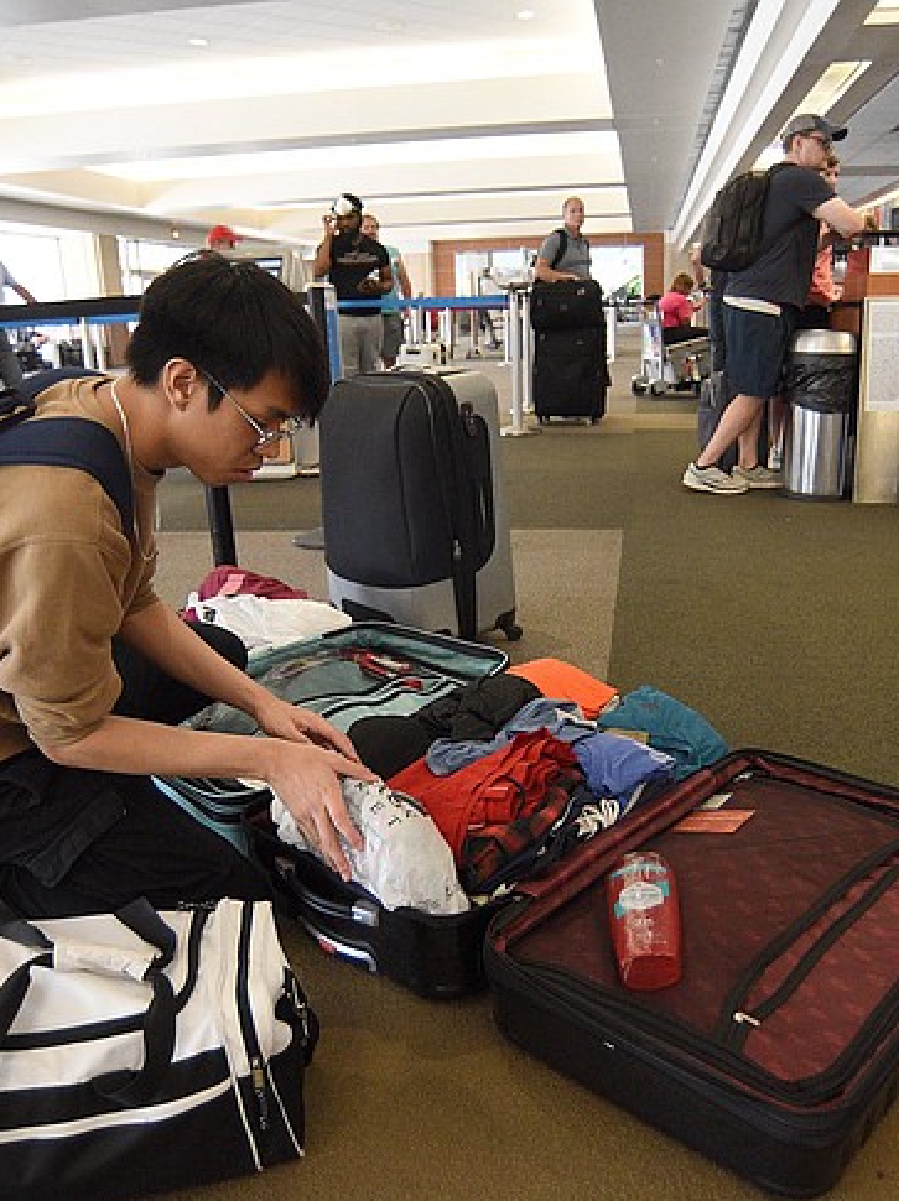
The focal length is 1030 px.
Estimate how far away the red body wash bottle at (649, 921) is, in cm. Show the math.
Opposite edges: (638, 851), (652, 992)
Real span ~ 18.8 cm
Span in pixels = sqrt((652 - 638)**2 + (992 - 851)**2) = 142 px
Distance from the camera = focal length * real span / span in pixels = 1030 * 18.8 / 142 = 136.4 cm
